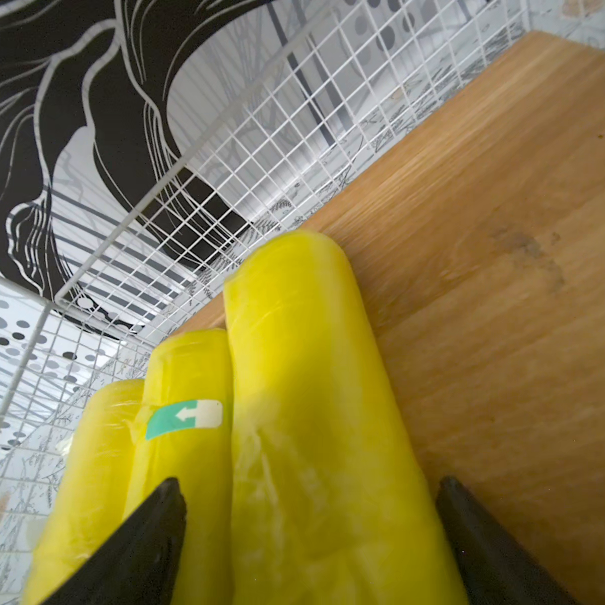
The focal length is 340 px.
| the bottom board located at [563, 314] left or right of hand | Right. |
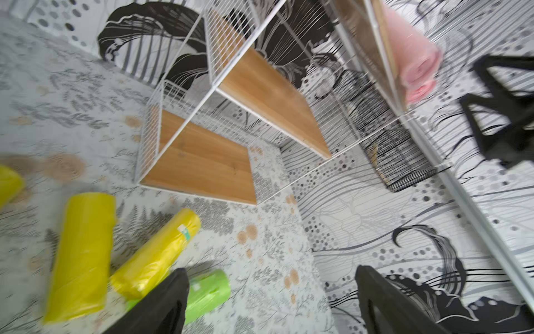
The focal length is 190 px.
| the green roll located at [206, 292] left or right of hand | Left. |
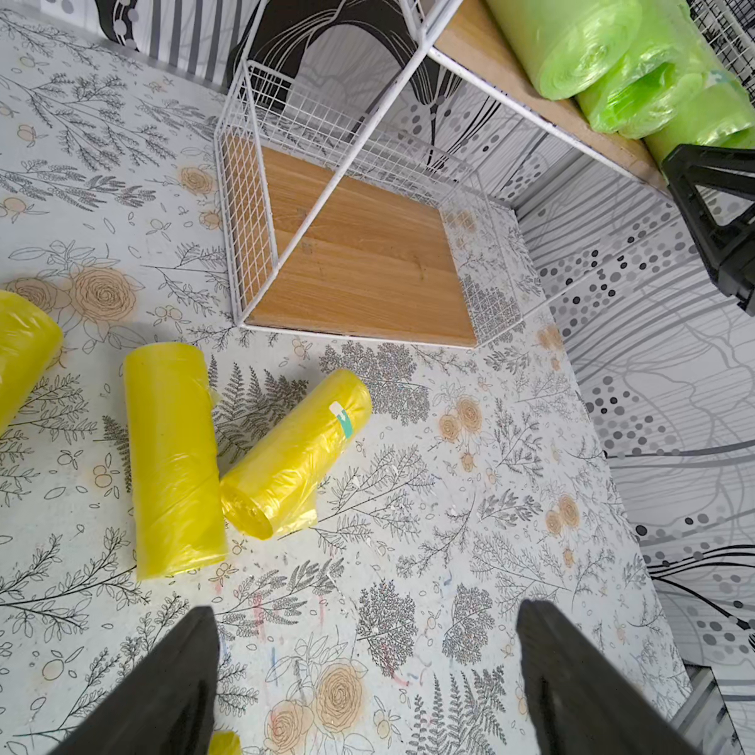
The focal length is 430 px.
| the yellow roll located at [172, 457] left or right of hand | Left. |
